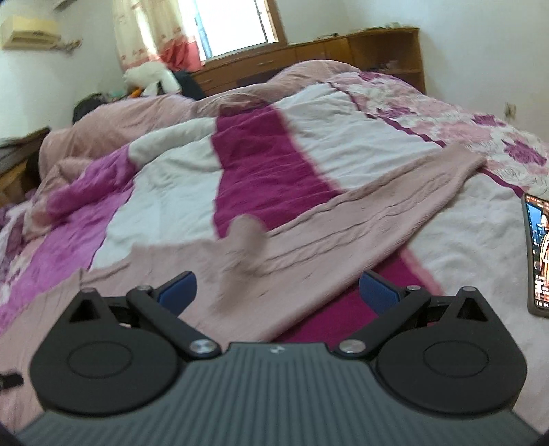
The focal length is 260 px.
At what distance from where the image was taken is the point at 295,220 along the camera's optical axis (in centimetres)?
31.3

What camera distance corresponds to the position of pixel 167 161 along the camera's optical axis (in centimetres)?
60.4

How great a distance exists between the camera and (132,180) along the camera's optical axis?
658mm

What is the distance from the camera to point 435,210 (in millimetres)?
251

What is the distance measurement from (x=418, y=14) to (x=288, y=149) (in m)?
1.805

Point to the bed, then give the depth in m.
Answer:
(360, 137), 0.450 m

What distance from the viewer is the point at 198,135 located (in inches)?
25.59

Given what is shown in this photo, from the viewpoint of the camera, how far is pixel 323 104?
577mm

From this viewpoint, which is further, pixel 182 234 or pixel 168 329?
pixel 182 234

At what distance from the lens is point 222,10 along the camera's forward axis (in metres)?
2.053

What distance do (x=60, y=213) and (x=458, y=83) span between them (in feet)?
7.192

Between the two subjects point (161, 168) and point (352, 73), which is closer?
point (161, 168)

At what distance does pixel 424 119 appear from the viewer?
450mm

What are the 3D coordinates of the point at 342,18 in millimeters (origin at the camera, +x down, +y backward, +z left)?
(-2120, -2139, -702)

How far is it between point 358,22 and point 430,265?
2717 mm

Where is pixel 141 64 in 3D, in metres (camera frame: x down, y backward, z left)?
(-1.496, -2.002, 1.393)

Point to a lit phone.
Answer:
[539, 254]

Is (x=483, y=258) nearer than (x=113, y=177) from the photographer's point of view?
Yes

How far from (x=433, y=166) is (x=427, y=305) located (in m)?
0.315

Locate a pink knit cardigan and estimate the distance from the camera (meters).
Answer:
(240, 274), 0.253 meters
